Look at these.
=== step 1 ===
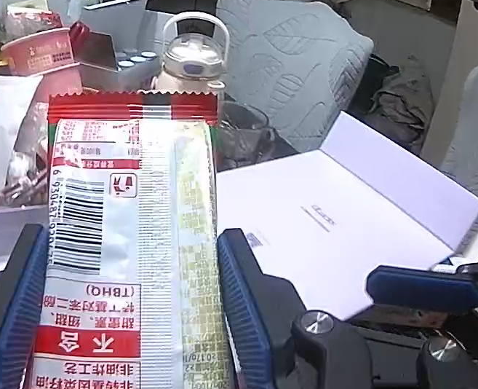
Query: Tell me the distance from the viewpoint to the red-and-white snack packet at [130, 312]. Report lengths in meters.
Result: 0.109
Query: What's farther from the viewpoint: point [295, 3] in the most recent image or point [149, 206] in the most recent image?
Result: point [295, 3] in the most recent image
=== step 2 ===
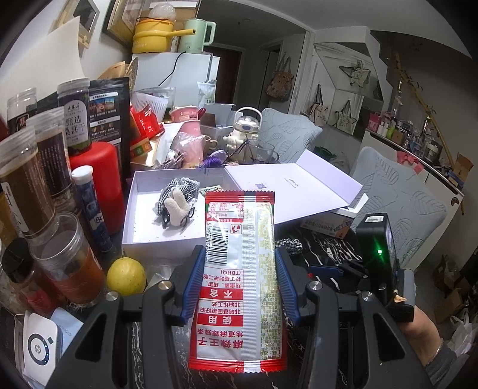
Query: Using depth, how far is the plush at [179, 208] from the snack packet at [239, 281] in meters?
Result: 0.232
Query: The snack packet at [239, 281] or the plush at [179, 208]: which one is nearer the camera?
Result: snack packet
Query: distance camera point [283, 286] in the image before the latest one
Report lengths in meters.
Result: 0.103
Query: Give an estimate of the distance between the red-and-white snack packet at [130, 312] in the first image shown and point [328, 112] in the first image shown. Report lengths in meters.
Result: 0.635
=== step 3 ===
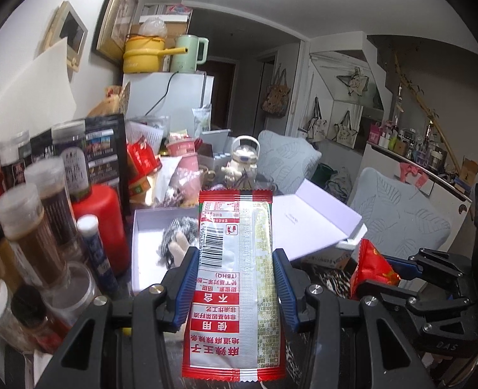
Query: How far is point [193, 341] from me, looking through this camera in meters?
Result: 0.080
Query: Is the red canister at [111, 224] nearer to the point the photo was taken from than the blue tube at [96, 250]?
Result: no
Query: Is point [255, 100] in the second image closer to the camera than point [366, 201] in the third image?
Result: no
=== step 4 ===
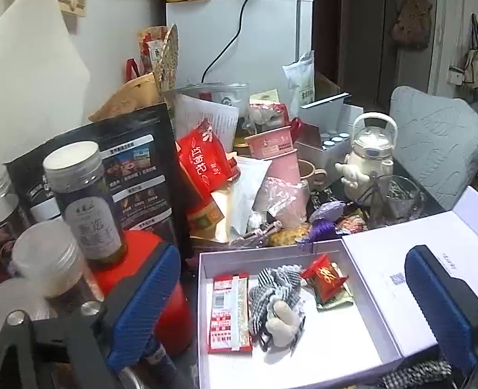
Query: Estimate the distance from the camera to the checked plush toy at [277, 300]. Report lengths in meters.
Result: 0.353
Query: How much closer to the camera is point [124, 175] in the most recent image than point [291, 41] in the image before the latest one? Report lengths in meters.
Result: 1.366
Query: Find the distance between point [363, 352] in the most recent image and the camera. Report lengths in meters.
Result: 0.326
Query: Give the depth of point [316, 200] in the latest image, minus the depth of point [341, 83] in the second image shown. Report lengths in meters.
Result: -1.148
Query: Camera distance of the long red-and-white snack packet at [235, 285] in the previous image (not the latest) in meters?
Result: 0.103
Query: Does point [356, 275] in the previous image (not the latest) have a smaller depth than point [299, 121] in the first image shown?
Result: yes
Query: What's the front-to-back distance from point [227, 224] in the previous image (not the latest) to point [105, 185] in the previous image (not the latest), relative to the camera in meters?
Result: 0.152
